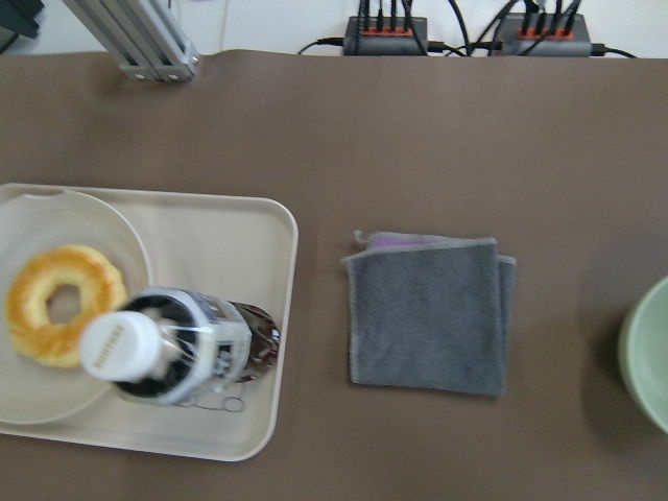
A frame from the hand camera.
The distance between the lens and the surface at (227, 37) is 591 millimetres.
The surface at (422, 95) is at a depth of 443 millimetres.
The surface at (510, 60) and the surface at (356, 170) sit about 175 millimetres from each other.
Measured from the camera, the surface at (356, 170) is 435 millimetres away.
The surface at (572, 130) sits 424 millimetres from the camera.
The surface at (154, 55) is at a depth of 430 millimetres.
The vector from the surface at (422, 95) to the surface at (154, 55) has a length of 243 millimetres.
